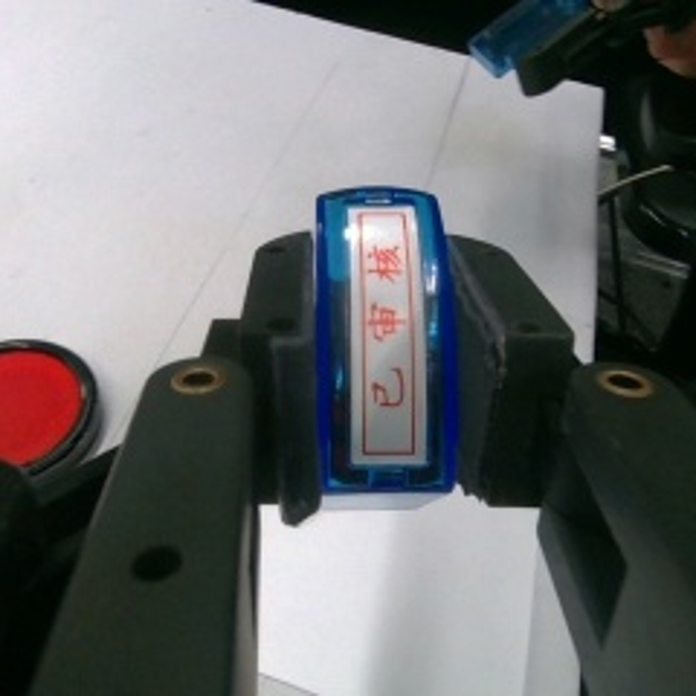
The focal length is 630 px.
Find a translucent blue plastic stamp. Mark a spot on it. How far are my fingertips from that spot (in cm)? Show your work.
Where the fingertips would meet: pixel (361, 320), depth ≈ 10.8 cm
Translucent blue plastic stamp: pixel (387, 340), depth ≈ 10.1 cm
Ahead = object depth − fingertip depth = 10.1 − 10.8 = -0.7 cm
Right of the fingertips ≈ 0.4 cm
Down from the fingertips ≈ 0.3 cm
Total distance = √(ahead² + right² + down²) = √((-0.7)² + 0.4² + 0.3²) = 0.9 cm
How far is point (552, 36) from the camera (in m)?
0.280
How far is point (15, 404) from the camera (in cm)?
25.3
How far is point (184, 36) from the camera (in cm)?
46.1
